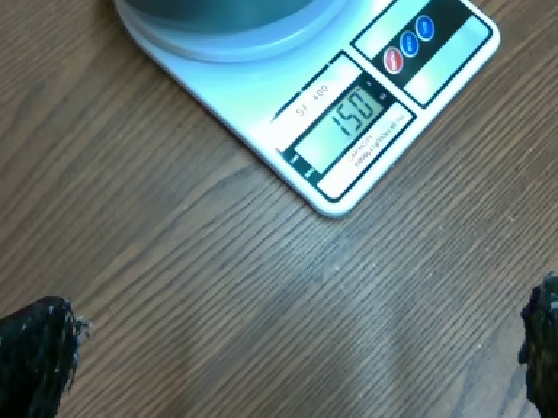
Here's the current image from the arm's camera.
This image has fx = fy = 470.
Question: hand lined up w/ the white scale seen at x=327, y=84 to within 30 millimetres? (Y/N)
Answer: Y

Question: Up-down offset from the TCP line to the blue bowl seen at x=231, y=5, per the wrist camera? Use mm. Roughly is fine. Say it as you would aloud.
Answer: up: forty-three millimetres

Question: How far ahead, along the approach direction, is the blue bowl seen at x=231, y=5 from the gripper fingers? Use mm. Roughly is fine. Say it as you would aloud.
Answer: one hundred thirty-nine millimetres

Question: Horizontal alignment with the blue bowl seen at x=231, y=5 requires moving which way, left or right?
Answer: left

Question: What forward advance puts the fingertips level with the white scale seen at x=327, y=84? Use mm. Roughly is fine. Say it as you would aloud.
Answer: one hundred seventy-eight millimetres

